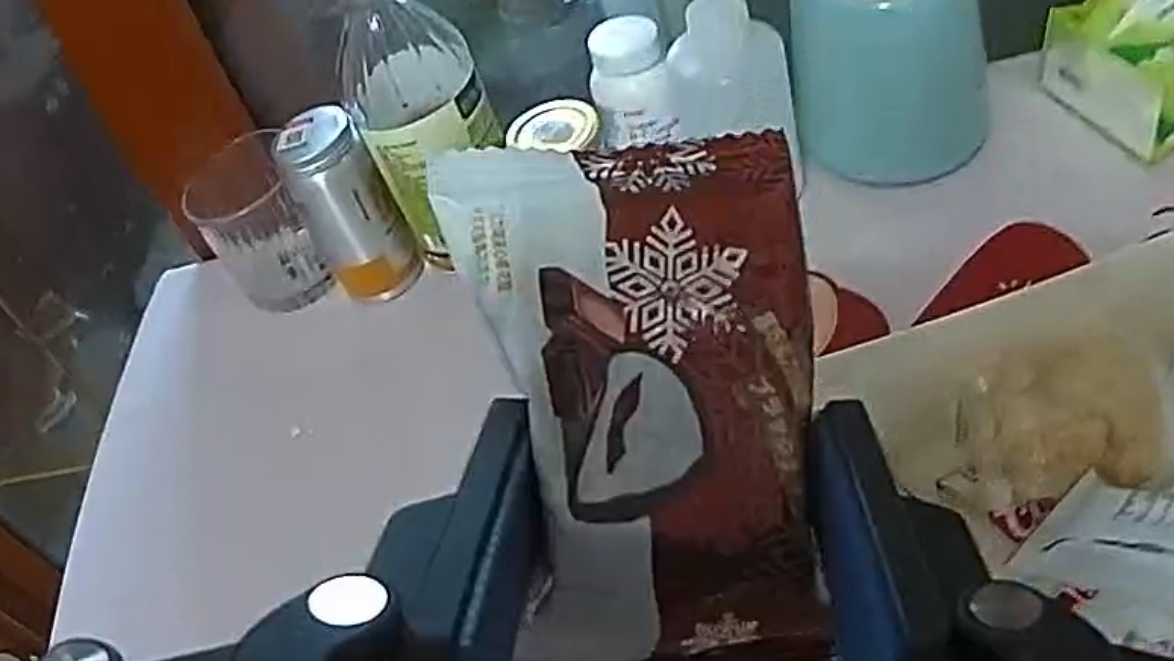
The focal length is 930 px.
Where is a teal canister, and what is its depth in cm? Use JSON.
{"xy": [886, 44], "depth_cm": 45.5}
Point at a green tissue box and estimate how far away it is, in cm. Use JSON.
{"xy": [1159, 50], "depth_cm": 46.1}
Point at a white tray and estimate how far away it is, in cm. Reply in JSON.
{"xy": [1167, 266], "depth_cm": 34.8}
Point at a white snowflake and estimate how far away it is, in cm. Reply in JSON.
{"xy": [683, 364], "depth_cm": 11.6}
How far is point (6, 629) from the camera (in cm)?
94.9
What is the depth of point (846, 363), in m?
0.340
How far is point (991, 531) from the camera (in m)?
0.345
